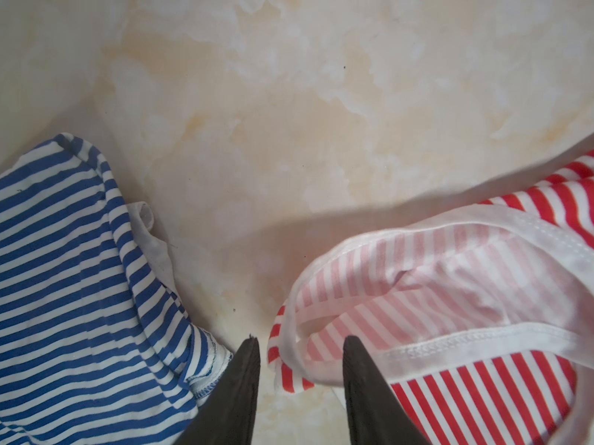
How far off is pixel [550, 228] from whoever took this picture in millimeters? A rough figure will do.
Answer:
The range from the camera to pixel [550, 228] is 114 millimeters.
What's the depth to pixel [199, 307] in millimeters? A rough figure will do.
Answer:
Judging by eye, pixel [199, 307] is 160 millimeters from the camera.
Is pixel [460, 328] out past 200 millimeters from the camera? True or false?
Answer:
false
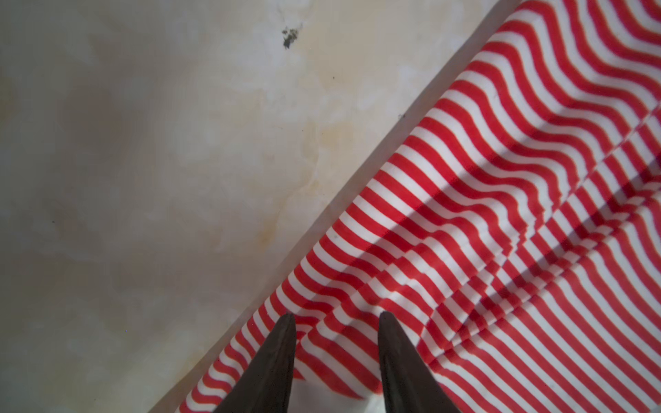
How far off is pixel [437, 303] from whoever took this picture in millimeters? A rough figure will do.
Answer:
The range from the camera to pixel [437, 303] is 101 millimeters.
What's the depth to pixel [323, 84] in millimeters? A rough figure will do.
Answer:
Judging by eye, pixel [323, 84] is 105 millimeters from the camera.
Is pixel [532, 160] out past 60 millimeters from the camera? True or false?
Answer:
true
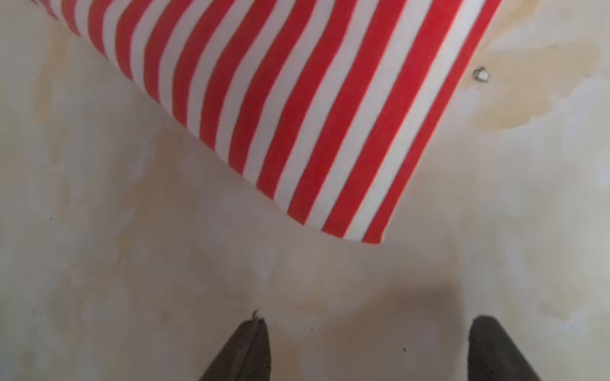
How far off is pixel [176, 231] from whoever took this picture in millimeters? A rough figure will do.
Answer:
The range from the camera to pixel [176, 231] is 145 millimeters.
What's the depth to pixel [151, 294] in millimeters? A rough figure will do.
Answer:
Judging by eye, pixel [151, 294] is 156 millimeters from the camera.
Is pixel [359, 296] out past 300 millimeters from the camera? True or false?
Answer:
false
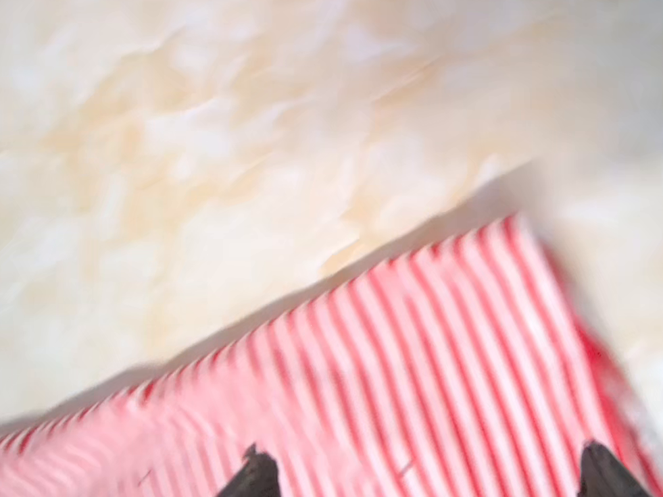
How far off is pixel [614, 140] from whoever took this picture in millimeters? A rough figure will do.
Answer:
The range from the camera to pixel [614, 140] is 131 millimeters.
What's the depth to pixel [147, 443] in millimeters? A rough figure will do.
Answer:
Judging by eye, pixel [147, 443] is 228 millimeters from the camera.
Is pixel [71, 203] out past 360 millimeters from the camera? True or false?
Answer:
false
